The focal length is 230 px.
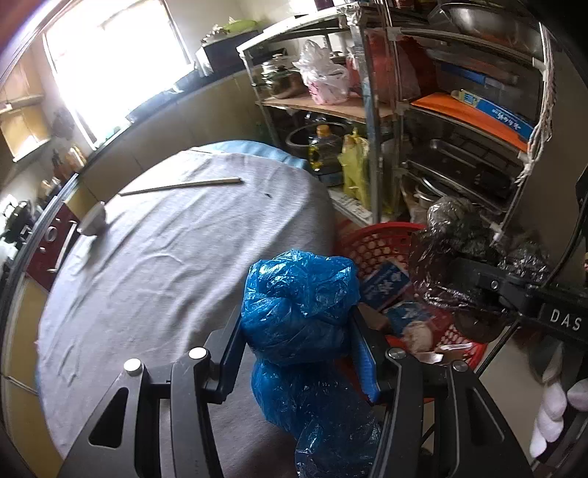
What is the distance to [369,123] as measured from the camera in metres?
0.460

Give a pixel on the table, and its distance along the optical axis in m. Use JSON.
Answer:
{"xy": [165, 257], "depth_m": 0.306}

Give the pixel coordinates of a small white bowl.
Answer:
[94, 223]

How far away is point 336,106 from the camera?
1.825 ft

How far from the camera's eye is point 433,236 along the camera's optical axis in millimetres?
141

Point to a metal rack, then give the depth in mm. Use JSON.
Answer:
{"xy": [371, 121], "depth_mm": 451}

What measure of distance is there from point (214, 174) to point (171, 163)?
0.286 m

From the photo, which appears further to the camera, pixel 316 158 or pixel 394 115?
pixel 316 158

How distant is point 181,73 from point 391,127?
1.722 metres

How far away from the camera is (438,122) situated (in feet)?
2.099

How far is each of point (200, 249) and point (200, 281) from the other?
0.056 metres

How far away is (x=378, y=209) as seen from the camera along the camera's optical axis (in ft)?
2.198

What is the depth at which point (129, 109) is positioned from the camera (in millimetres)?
1286

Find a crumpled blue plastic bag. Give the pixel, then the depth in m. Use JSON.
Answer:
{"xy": [300, 305], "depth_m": 0.099}

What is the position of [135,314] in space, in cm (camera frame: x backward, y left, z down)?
(-25.5, 22.5, 8.7)

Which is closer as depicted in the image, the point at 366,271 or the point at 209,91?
the point at 366,271

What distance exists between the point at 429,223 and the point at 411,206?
0.504 metres

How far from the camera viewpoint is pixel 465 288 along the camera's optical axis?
0.361ft

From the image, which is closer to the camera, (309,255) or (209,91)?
(309,255)

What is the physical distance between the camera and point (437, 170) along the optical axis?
46.6 cm

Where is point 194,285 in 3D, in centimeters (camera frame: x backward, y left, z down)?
(-25.8, 12.1, 4.0)
